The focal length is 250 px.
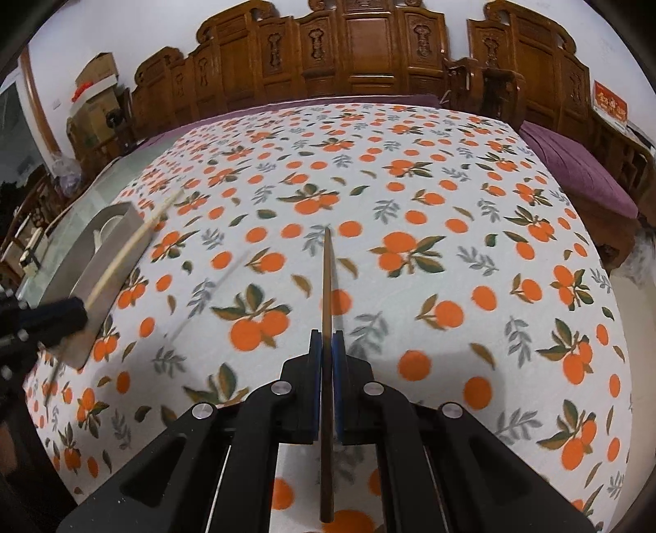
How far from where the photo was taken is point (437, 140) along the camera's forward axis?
0.317 metres

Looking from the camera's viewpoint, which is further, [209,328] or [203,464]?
[209,328]

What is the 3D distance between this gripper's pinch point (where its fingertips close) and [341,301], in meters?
0.050

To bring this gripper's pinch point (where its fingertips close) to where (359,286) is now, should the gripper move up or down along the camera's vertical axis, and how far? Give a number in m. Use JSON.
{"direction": "up", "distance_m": 0.030}

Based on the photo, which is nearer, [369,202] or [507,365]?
[507,365]

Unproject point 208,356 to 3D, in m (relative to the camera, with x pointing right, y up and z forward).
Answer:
(-0.084, -0.057, 0.160)

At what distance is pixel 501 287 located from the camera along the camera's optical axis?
6.32 inches

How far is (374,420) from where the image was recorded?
0.224 feet

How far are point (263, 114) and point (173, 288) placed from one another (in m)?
0.513

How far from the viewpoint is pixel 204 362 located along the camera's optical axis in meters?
0.158

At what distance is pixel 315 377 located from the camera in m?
0.086

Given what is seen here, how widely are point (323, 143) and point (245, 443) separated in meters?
0.376

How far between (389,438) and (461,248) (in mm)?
176

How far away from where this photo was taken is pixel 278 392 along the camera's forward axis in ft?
0.245

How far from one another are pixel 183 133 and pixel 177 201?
1.147m

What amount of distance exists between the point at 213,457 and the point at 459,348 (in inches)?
5.75

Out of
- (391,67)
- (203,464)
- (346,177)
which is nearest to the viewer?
(203,464)

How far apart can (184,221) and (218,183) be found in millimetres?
79

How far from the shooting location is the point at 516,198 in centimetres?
22.1

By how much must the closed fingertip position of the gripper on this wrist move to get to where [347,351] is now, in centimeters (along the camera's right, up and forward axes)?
(1.2, -1.0, 2.3)

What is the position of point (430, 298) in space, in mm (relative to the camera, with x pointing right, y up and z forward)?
(73, -15, 165)

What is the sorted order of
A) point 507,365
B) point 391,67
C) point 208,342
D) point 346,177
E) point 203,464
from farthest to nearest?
1. point 391,67
2. point 346,177
3. point 208,342
4. point 507,365
5. point 203,464

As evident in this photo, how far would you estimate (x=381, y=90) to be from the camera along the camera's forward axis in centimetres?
87.9

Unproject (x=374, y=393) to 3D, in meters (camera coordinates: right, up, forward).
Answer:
(0.016, -0.038, 0.076)

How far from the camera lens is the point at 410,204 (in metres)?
0.229

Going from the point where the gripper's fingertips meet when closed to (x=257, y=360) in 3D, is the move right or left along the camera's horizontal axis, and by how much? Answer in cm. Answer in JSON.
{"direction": "left", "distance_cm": 4.6}
